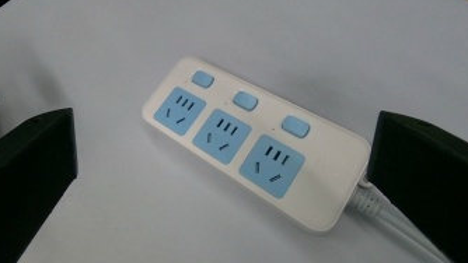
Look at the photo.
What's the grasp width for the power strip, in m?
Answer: 0.068 meters
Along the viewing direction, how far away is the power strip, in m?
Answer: 0.208 meters
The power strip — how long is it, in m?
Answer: 0.163 meters
